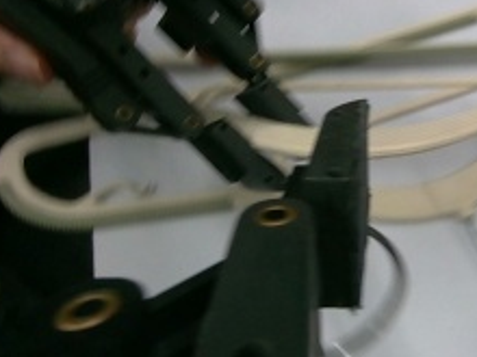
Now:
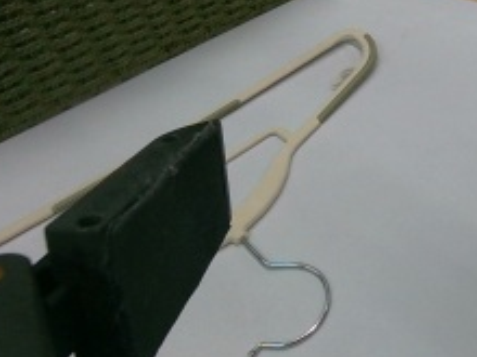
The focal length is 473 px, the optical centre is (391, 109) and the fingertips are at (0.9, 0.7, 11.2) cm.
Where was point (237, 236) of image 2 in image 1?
[466, 209]
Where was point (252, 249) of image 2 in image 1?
out of view
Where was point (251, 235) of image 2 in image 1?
out of view
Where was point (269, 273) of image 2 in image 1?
out of view
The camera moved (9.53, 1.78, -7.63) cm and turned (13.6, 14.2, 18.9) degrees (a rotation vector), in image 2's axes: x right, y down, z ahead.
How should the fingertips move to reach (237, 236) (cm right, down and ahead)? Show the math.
In image 1: (466, 209)
Lens distortion: small
Corrected for the turn = (466, 209) rotated by (-13.6, -14.2, -18.9) degrees = (400, 317)
Disparity in x = 400 - 237 = 163 px
Pixels from centre = 400 - 391 = 9 px
Depth = (focal length * move right - pixels from centre * move ahead) / disparity = (473 * 9.53 - 9 * (-7.63)) / 163 = (4507.69 - (-68.67)) / 163 = 4576.36 / 163 = 28.1 cm
Right of the camera = (x - centre x) * depth / focal length = (237 - 391) * 28.1 / 473 = -9.1 cm
Down from the camera = (y - centre y) * depth / focal length = (236 - 109) * 28.1 / 473 = 7.5 cm
Offset = (right, down, depth) - fingertips = (-9.1, 7.5, 28.1) - (0.9, 0.7, 11.2) = (-10.0, 6.8, 16.9) cm
Would closing now pinch that exact spot? no
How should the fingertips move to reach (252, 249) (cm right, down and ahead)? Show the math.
In image 1: out of view, so can't triangulate
Depth by eye ~ 27.2 cm
Right of the camera = (x - centre x) * depth / focal length = (252 - 391) * 27.2 / 473 = -8.0 cm
Down from the camera = (y - centre y) * depth / focal length = (249 - 109) * 27.2 / 473 = 8.1 cm
Offset = (right, down, depth) - fingertips = (-8.0, 8.1, 27.2) - (0.9, 0.7, 11.2) = (-8.9, 7.4, 16.0) cm
Would closing now pinch that exact spot? no
